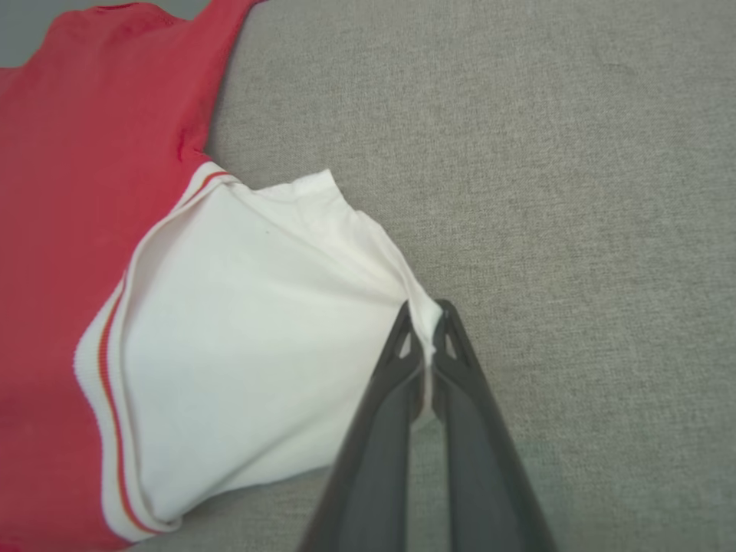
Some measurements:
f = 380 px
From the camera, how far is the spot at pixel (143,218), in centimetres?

20.2 centimetres

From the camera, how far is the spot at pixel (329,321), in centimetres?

14.5 centimetres

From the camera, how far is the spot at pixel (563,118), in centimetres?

16.5 centimetres

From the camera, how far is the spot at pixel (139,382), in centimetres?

16.0 centimetres

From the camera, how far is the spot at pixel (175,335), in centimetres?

16.0 centimetres

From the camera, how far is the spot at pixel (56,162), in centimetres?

24.1 centimetres

